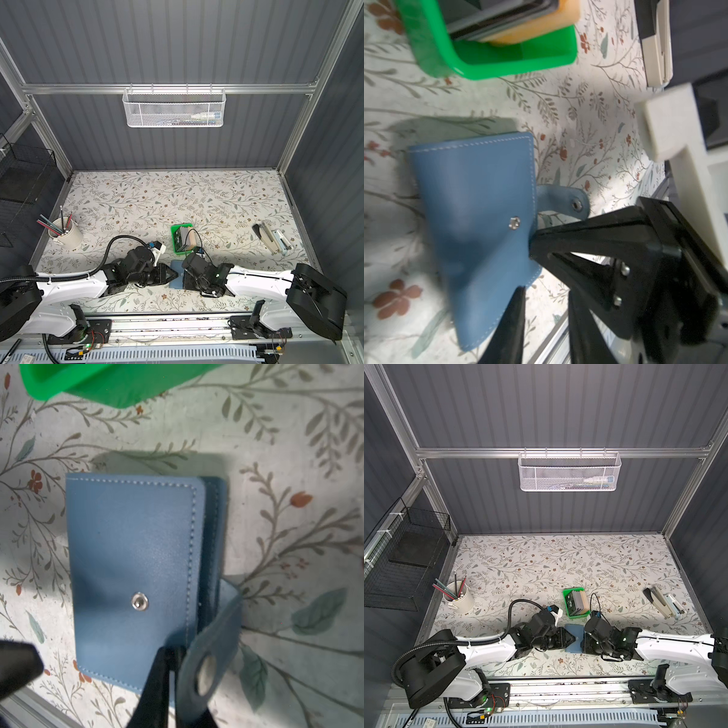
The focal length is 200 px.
**How far must the end effector travel sideways and vertically to aim directly at the card holder seen at column 131, row 553? No need to be exact. Answer in a sentence.**
To center the card holder seen at column 131, row 553 on the tool axis, the gripper moves 2cm left and 4cm up.

**What depth would a depth sensor at the camera report for the card holder seen at column 131, row 553? No need to be exact. Answer in a sentence.**
Along the camera's viewing axis, the card holder seen at column 131, row 553 is 9cm out.

